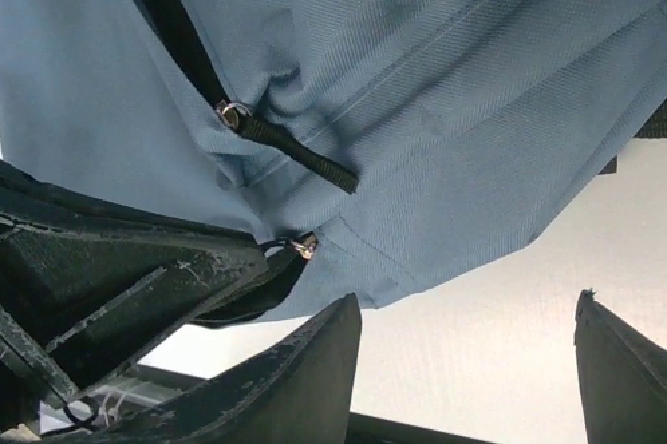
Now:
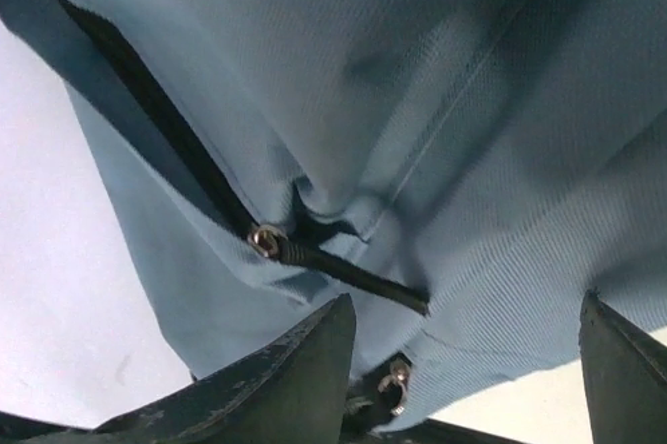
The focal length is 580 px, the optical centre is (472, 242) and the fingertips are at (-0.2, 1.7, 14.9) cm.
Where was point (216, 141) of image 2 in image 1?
[209, 31]
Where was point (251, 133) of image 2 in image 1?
[251, 32]
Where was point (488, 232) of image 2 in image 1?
[425, 136]
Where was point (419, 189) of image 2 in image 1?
[372, 106]
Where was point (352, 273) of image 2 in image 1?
[301, 153]
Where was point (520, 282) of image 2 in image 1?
[425, 187]
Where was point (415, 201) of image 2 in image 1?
[365, 113]
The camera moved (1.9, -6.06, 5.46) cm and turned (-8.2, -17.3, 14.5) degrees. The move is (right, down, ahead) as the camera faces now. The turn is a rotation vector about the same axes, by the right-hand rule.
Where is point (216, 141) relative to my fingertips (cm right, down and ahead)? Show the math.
Match in image 1: (209, 31)
Lens distortion: small
Corrected for the turn = (209, 31) rotated by (8.2, 17.3, -14.5) degrees = (339, 8)
Parallax in y = 8 - 141 = -133 px
Pixels from centre = 8 - 242 = -234 px
Depth = (focal length × move down - pixels from centre × move ahead) / parallax = (580 × (-6.06) - (-234) × 5.46) / (-133) = (-3514.8 - (-1277.64)) / (-133) = -2237.16 / (-133) = 16.8 cm
Right of the camera = (x - centre x) × depth / focal length = (216 - 472) × 16.8 / 580 = -7.4 cm
Down from the camera = (y - centre y) × depth / focal length = (141 - 242) × 16.8 / 580 = -2.9 cm
Offset = (right, down, depth) - fingertips = (-7.4, -2.9, 16.8) - (-0.2, 1.7, 14.9) = (-7.2, -4.6, 1.9) cm
Between the fingers? no
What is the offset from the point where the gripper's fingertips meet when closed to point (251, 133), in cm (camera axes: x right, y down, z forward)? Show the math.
Match in image 1: (251, 32)
Lens distortion: small
Corrected for the turn = (251, 32) rotated by (8.2, 17.3, -14.5) degrees = (374, -5)
Parallax in y = -5 - 133 = -138 px
Pixels from centre = -5 - 242 = -247 px
Depth = (focal length × move down - pixels from centre × move ahead) / parallax = (580 × (-6.06) - (-247) × 5.46) / (-138) = (-3514.8 - (-1348.62)) / (-138) = -2166.18 / (-138) = 15.7 cm
Right of the camera = (x - centre x) × depth / focal length = (251 - 472) × 15.7 / 580 = -6.0 cm
Down from the camera = (y - centre y) × depth / focal length = (133 - 242) × 15.7 / 580 = -3.0 cm
Offset = (right, down, depth) - fingertips = (-6.0, -3.0, 15.7) - (-0.2, 1.7, 14.9) = (-5.8, -4.7, 0.8) cm
Between the fingers? no
